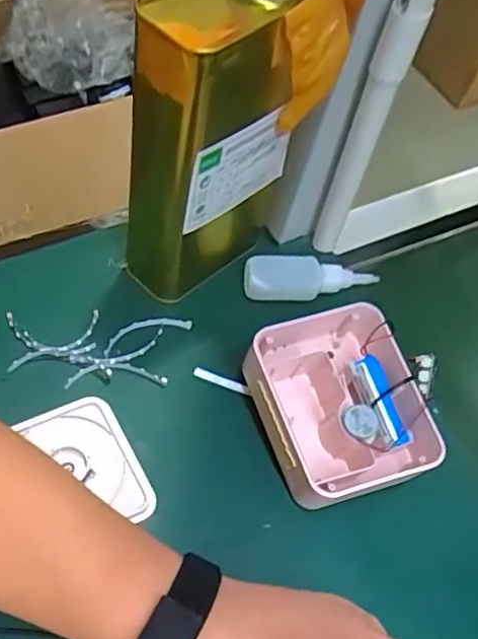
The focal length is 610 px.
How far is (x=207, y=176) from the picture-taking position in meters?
0.432

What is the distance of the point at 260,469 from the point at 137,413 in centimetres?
10.3

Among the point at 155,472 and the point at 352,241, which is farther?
the point at 352,241

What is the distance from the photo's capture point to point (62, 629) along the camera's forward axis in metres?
0.264

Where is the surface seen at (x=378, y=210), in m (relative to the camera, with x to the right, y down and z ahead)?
(0.136, -0.099, 0.728)

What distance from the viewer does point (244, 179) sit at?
18.46 inches

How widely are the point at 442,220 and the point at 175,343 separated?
39.2 cm

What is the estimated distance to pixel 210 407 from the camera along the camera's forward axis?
468 millimetres

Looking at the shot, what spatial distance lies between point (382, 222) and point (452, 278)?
0.104m

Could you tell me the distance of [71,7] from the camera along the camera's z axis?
1342 mm

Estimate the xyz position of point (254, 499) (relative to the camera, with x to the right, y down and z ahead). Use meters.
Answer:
(0.010, 0.135, 0.435)

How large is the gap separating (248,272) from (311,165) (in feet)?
0.285

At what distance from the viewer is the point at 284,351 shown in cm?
48.1

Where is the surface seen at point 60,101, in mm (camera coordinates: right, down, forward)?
(-368, -406, 1295)

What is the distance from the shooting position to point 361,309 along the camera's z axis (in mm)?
472

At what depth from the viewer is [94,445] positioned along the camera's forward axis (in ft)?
1.240

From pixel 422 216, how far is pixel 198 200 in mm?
379

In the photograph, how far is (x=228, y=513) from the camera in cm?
43.0

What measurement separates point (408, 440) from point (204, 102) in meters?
0.250
